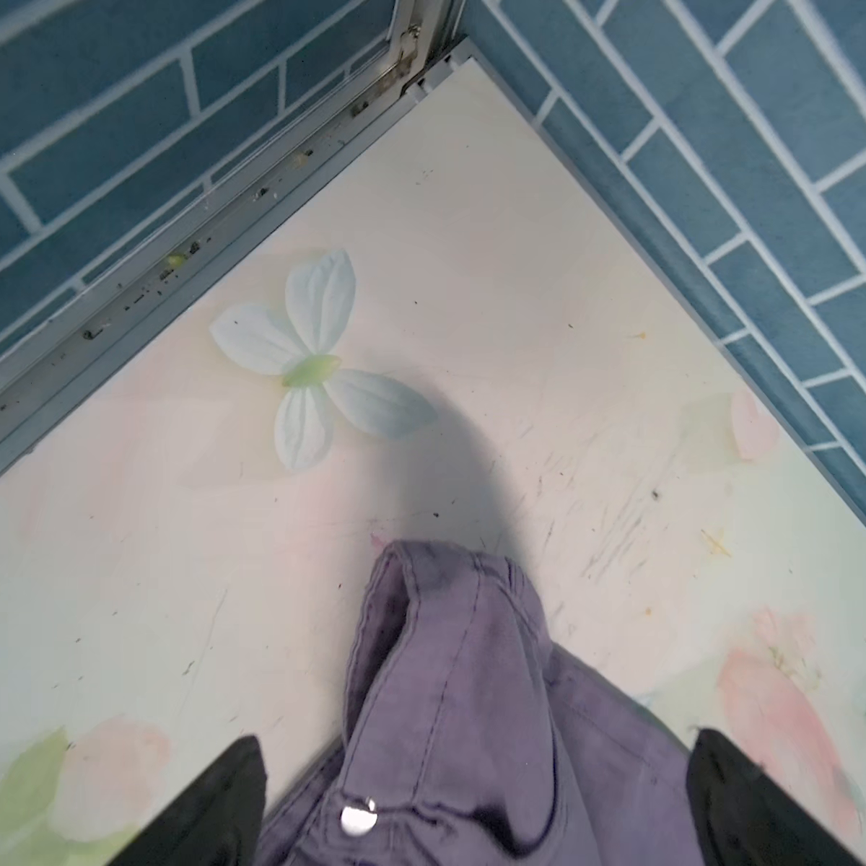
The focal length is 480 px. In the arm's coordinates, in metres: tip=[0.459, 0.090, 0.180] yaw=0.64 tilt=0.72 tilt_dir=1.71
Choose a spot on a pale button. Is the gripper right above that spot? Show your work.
Pale button: at (356, 819)
Where the gripper would land: (339, 628)
Error right in the image ≈ 0.010 m
Error up in the image ≈ -0.081 m
Image right, in the arm's axes = (cos(yaw), sin(yaw)) = (cos(0.64), sin(0.64)) = (0.802, 0.597)
Image up, in the arm's axes = (-sin(yaw), cos(yaw)) = (-0.597, 0.802)
Move = error right × image right + error up × image up = 0.010 × (0.802, 0.597) + (-0.081) × (-0.597, 0.802) = (0.056, -0.059) m
New position = tip + move = (0.459, 0.090) + (0.056, -0.059) = (0.515, 0.031) m
Length of the move = √(0.056² + (-0.059)²) = 0.081 m
Lined up (within 0.02 m)? 0.081 ≥ 0.02, so no
